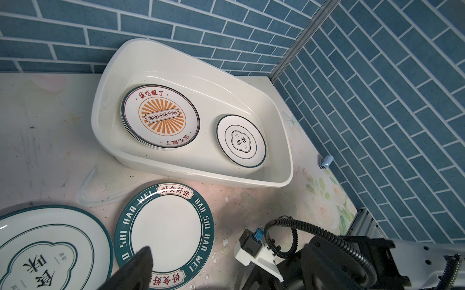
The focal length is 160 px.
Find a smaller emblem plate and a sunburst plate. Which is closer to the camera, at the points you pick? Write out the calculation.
Smaller emblem plate: at (240, 140), depth: about 51.9 cm
Sunburst plate: at (161, 116), depth: about 40.8 cm
Depths: 40.8 < 51.9
Closer: sunburst plate
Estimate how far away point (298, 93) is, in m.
0.812
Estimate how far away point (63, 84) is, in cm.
35.2
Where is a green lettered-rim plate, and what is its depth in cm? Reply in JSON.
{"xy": [166, 228], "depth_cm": 32.3}
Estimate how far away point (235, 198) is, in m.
0.432
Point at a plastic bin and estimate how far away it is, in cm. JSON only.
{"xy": [176, 63], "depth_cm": 44.8}
